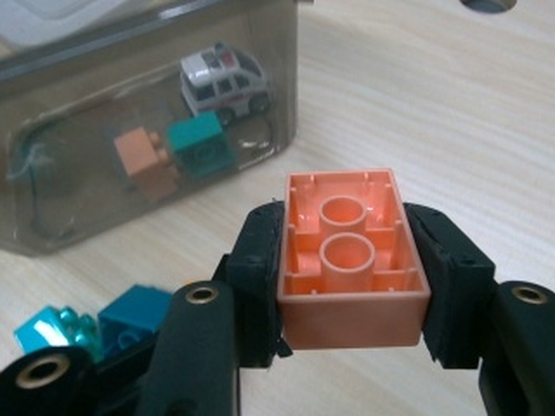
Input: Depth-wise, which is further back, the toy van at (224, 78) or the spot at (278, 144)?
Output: The spot at (278, 144) sits farther back.
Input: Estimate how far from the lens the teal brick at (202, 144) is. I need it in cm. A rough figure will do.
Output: 21 centimetres from the camera.
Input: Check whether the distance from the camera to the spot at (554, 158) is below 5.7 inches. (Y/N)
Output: N
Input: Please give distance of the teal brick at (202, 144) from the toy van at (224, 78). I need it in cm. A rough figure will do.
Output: Around 5 centimetres, point to point.
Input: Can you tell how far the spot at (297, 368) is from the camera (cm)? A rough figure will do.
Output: 19 centimetres, roughly.
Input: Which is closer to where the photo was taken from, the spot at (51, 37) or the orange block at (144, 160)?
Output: Closer: the orange block at (144, 160)
